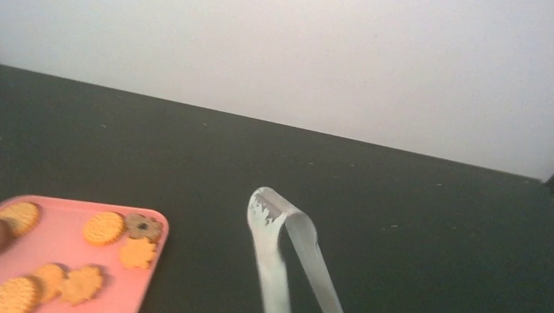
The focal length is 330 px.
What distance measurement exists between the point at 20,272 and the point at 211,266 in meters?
0.210

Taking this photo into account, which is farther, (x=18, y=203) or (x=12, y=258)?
(x=18, y=203)

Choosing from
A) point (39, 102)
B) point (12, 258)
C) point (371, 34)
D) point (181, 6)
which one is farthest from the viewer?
point (39, 102)

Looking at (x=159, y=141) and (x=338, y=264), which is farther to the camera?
(x=159, y=141)

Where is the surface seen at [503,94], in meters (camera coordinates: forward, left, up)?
(0.512, -0.358, 0.097)

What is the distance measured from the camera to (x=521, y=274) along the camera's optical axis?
1.391 ft

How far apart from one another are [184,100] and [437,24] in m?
0.466

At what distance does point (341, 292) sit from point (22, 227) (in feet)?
1.283

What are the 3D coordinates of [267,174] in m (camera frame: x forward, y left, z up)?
(0.519, 0.015, -0.028)

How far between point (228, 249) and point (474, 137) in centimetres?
46.4

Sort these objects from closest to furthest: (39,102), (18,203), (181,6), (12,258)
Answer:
1. (12,258)
2. (18,203)
3. (181,6)
4. (39,102)

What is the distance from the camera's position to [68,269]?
36.9cm

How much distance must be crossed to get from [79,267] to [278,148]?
0.332 m

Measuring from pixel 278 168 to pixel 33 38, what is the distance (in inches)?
22.01

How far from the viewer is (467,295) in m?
0.395

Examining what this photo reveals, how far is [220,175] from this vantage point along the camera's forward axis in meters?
0.507

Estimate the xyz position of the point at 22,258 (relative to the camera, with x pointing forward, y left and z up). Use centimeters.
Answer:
(37.3, 29.3, -11.8)

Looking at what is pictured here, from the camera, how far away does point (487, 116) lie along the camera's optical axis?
0.539m

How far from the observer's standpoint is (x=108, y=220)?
41.1cm

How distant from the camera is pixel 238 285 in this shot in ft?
1.238

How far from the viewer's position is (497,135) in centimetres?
55.8

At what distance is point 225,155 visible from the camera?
54.2 centimetres

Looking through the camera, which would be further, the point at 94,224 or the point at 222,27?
the point at 222,27
